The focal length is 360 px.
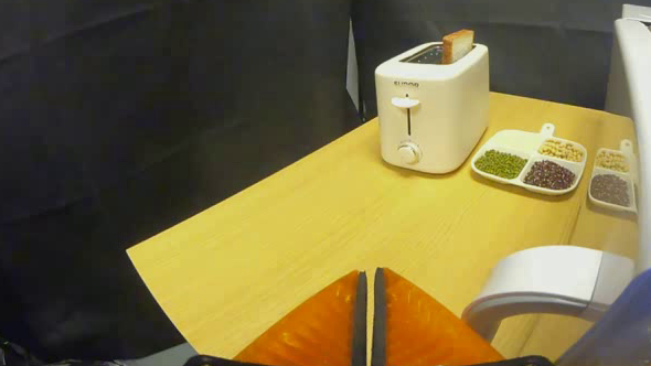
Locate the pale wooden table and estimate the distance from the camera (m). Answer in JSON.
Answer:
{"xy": [321, 218], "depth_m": 0.435}

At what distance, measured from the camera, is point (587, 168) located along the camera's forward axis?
1.310ft

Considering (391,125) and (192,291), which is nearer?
(192,291)

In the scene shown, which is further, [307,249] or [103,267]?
[103,267]

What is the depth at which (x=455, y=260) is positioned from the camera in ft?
1.095

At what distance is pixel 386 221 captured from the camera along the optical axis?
408 millimetres

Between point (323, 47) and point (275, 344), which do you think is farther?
point (323, 47)

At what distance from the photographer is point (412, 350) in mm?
92

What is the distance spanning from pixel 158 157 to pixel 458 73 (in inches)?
24.14

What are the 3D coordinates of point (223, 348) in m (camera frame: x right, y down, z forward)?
(-0.096, 0.174, 0.286)

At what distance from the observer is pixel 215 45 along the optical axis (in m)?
0.691

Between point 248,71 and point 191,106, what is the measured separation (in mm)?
161

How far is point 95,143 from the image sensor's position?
611 millimetres

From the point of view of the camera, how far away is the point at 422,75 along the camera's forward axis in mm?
391

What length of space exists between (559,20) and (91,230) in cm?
112.2

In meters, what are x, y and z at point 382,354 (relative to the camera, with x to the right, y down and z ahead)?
(0.014, 0.057, 0.091)

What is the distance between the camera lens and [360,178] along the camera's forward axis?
497 mm

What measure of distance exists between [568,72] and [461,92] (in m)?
0.412
